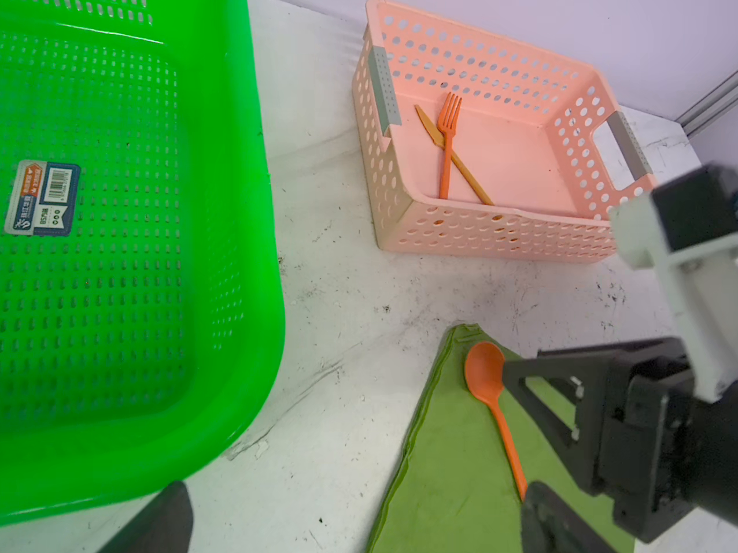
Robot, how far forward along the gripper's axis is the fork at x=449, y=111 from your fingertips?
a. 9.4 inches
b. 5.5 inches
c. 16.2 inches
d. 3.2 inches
c
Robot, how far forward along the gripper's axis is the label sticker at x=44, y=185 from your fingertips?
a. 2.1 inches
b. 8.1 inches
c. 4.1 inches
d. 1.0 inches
b
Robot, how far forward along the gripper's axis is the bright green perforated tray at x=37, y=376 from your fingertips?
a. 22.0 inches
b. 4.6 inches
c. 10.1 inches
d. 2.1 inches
b
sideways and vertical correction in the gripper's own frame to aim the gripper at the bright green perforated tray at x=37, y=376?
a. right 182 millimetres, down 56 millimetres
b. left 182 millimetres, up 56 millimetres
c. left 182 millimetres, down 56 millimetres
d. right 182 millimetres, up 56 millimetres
c
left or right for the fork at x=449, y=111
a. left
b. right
b
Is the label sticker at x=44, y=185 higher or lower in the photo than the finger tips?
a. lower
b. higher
b
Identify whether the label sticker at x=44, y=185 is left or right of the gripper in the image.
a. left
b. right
a
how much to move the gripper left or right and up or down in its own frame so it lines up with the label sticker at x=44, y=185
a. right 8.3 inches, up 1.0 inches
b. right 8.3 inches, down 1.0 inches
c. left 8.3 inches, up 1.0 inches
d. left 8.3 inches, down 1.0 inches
c
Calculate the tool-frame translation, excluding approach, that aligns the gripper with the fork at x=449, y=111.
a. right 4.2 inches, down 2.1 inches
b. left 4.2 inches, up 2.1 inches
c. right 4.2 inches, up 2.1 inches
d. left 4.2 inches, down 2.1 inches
c
